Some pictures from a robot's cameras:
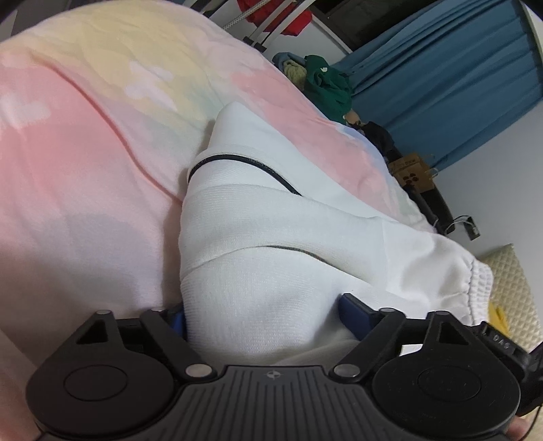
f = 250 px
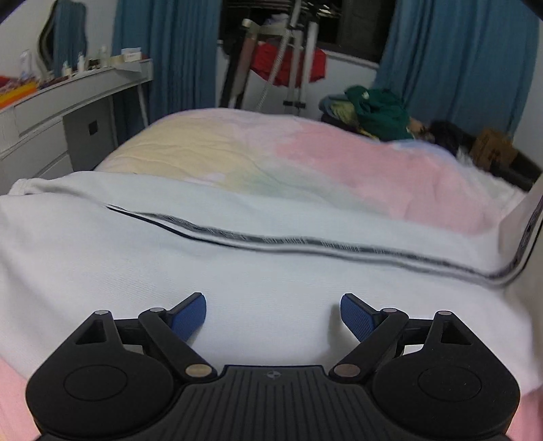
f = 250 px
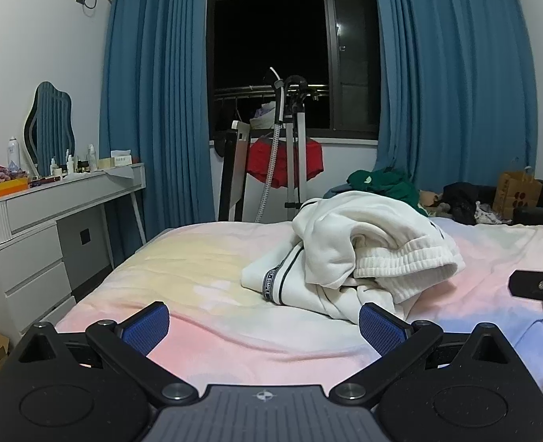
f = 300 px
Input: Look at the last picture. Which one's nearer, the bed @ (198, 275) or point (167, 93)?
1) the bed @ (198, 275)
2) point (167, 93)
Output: 1
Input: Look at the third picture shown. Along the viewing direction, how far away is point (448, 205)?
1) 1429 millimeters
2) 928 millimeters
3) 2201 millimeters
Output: 1
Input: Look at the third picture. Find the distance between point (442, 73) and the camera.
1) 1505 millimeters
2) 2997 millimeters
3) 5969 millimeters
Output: 1
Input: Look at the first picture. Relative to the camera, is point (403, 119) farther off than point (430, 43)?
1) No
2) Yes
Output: 2
